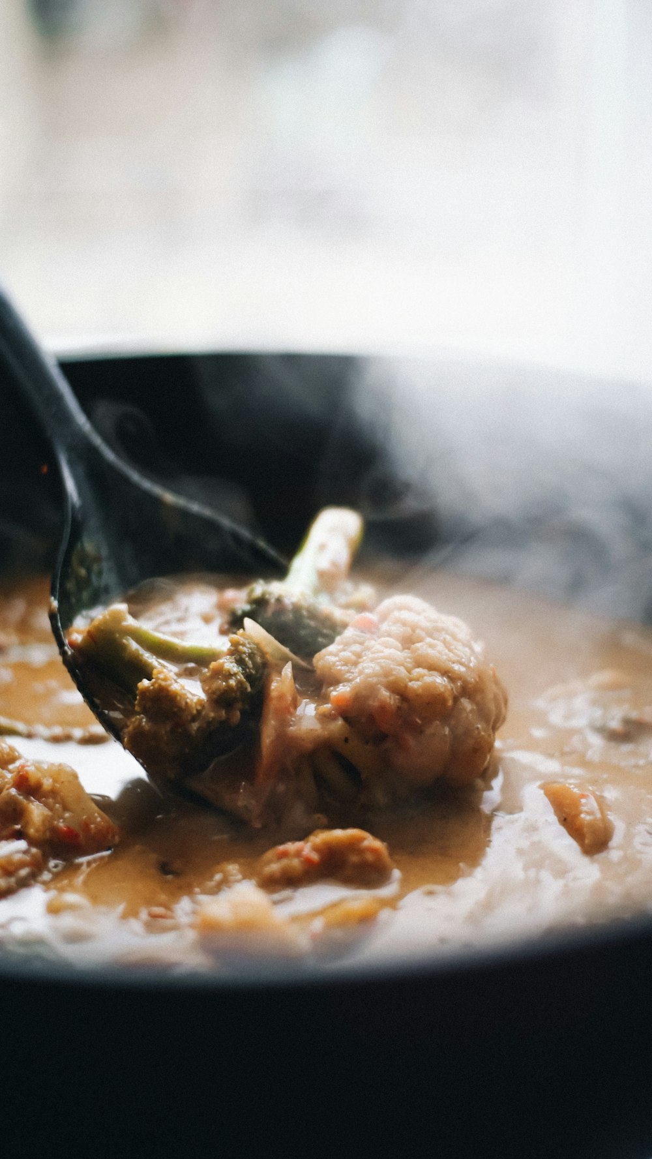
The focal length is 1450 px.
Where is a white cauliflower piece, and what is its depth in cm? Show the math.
Position in the image: (413, 693)
Edge pixels: (353, 621), (481, 772)
Span in the image = √((481 - 353)² + (772 - 621)²) = 198 px
Physical span ≈ 4.3 cm
Depth = focal length × physical span / span in the image = 1450 × 4.3 / 198 = 31.5 cm
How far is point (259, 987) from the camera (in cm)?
21.6
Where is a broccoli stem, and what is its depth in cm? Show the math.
Position in the image: (137, 648)
Edge pixels: (81, 639), (217, 659)
Span in the image = √((217 - 81)² + (659 - 639)²) = 137 px
Physical span ≈ 3.1 cm
Depth = focal length × physical span / span in the image = 1450 × 3.1 / 137 = 32.8 cm
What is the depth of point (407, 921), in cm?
28.7
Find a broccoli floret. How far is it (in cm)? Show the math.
Position in the image: (196, 715)
Edge pixels: (138, 758), (264, 657)
Span in the image = √((264 - 138)² + (758 - 657)²) = 161 px
Physical span ≈ 3.5 cm
Depth = focal length × physical span / span in the image = 1450 × 3.5 / 161 = 31.5 cm
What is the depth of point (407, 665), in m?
0.32
